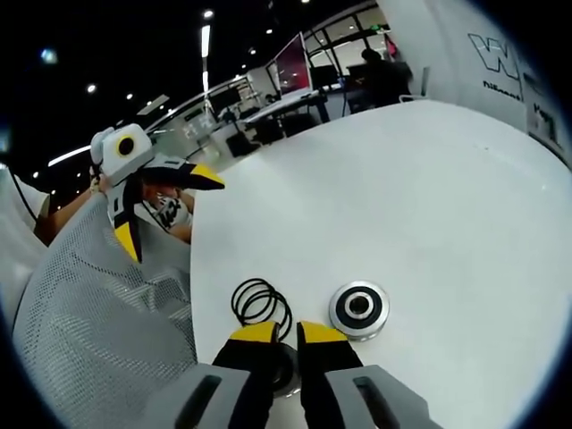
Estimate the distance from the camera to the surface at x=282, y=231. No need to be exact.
9 inches
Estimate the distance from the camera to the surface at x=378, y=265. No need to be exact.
6 inches
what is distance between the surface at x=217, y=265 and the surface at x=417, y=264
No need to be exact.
8 inches
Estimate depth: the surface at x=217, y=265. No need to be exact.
8 inches
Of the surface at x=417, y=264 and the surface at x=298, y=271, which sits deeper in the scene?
The surface at x=298, y=271
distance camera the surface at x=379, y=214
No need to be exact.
7 inches
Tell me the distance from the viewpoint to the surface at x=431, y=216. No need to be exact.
6 inches
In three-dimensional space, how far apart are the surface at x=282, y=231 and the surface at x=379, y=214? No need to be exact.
4 inches
